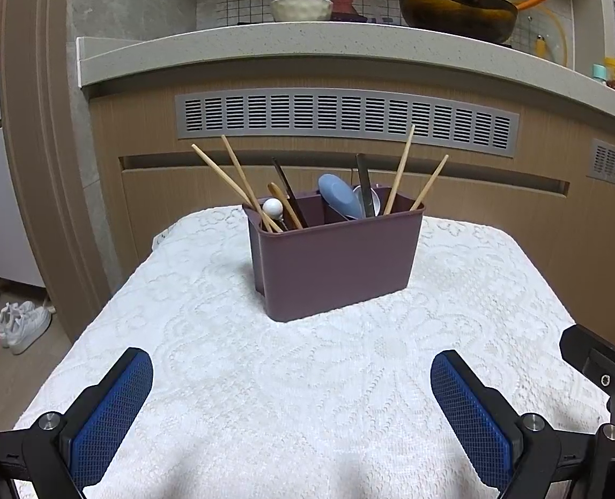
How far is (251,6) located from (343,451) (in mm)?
1159

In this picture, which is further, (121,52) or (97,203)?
(97,203)

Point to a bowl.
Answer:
(303,8)

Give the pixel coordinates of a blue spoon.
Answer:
[338,196]

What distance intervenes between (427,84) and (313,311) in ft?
1.273

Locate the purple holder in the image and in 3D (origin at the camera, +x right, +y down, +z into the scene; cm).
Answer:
(335, 257), at (2.7, 0.8, 32.3)

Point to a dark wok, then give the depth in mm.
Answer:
(458,11), 505 mm

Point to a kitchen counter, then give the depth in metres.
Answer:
(343,46), 0.417 metres

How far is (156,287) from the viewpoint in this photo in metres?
0.382

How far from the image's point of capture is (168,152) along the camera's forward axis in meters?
0.543

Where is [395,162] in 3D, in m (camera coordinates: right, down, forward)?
(0.149, -0.145, 0.527)

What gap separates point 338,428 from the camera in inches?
8.94

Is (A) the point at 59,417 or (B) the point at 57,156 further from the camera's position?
(B) the point at 57,156

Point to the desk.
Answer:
[289,399]

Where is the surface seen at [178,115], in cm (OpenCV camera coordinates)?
(-22.2, -23.5, 50.9)

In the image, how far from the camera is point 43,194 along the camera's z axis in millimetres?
460

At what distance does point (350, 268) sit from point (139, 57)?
485mm

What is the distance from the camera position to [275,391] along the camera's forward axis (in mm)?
259

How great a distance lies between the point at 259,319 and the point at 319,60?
0.390m

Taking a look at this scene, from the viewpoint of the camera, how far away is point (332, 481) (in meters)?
0.187

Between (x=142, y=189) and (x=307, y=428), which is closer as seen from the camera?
(x=307, y=428)

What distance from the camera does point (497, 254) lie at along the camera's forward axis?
18.40 inches

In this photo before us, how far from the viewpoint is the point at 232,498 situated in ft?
0.562
